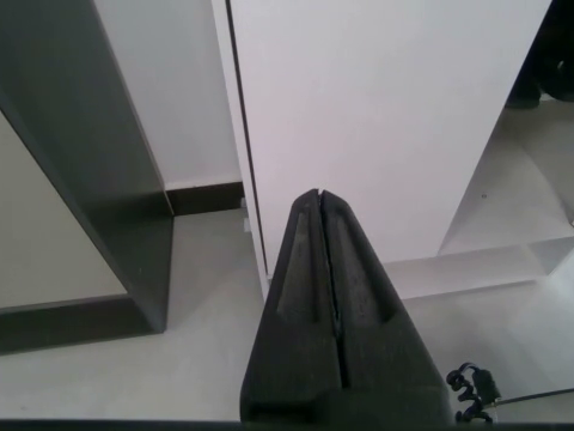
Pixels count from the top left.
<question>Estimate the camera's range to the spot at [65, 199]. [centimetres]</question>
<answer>The depth is 27.1 centimetres.</answer>
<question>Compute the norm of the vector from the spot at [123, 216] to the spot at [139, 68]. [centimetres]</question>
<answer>About 15.4 centimetres, straight-line.</answer>
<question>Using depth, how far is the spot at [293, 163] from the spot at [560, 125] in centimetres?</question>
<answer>Roughly 32.9 centimetres in a straight line.</answer>
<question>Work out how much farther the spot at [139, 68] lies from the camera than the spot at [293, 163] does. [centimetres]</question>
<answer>That's about 13.0 centimetres.</answer>
